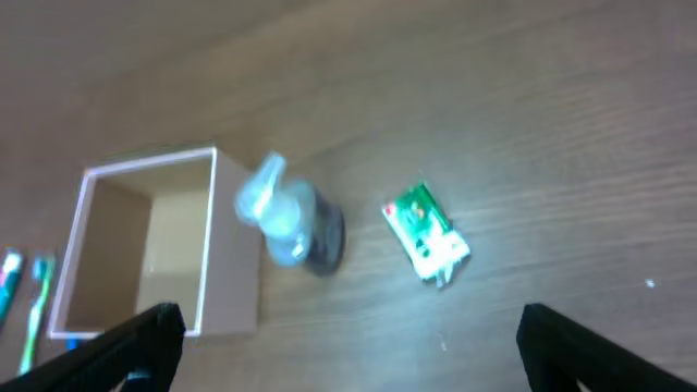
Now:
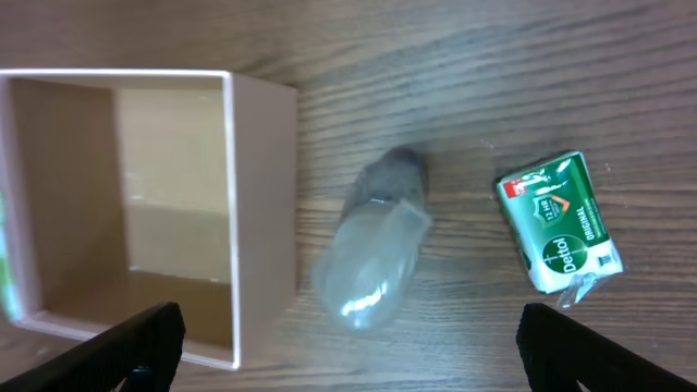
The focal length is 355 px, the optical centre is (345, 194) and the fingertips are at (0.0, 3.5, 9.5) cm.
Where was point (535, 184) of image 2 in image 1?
[401, 203]
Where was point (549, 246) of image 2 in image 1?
[418, 242]
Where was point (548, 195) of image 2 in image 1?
[410, 209]
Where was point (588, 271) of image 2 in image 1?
[447, 256]
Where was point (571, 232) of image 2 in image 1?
[428, 228]
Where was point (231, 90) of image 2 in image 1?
[215, 165]
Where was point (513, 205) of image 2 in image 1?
[391, 219]
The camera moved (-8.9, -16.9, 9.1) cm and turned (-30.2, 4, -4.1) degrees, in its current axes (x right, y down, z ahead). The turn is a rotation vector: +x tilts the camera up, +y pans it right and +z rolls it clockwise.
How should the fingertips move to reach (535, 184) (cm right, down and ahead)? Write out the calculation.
Match in image 1: (401, 203)
Lens distortion: small
With the camera's turn undone = (401, 203) rotated by (30.2, -4, 4.1) degrees = (388, 4)
Shift in y = 4 - 184 = -180 px
Pixels from centre = 4 - 194 = -190 px
Depth = (focal length · move down - pixels from centre · move ahead) / shift = (355 · (-16.9) - (-190) · 9.1) / (-180) = (-5999.5 - (-1729)) / (-180) = -4270.5 / (-180) = 23.7 cm
Right of the camera = (x - centre x) · depth / focal length = (535 - 345) · 23.7 / 355 = 12.7 cm
Down from the camera = (y - centre y) · depth / focal length = (184 - 194) · 23.7 / 355 = -0.7 cm
From the fingertips = (right, down, depth) - fingertips = (12.7, -0.7, 23.7) - (0.0, 3.5, 9.5) = (12.7, -4.2, 14.2) cm
Would closing now pinch that exact spot? no
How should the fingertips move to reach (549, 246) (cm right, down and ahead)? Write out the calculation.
Match in image 1: (418, 242)
Lens distortion: small
With the camera's turn undone = (418, 242) rotated by (30.2, -4, 4.1) degrees = (399, 52)
Shift in y = 52 - 246 = -194 px
Pixels from centre = 52 - 194 = -142 px
Depth = (focal length · move down - pixels from centre · move ahead) / shift = (355 · (-16.9) - (-142) · 9.1) / (-194) = (-5999.5 - (-1292.2)) / (-194) = -4707.3 / (-194) = 24.3 cm
Right of the camera = (x - centre x) · depth / focal length = (549 - 345) · 24.3 / 355 = 14.0 cm
Down from the camera = (y - centre y) · depth / focal length = (246 - 194) · 24.3 / 355 = 3.6 cm
From the fingertips = (right, down, depth) - fingertips = (14.0, 3.6, 24.3) - (0.0, 3.5, 9.5) = (14.0, 0.1, 14.8) cm
Would closing now pinch that exact spot? no
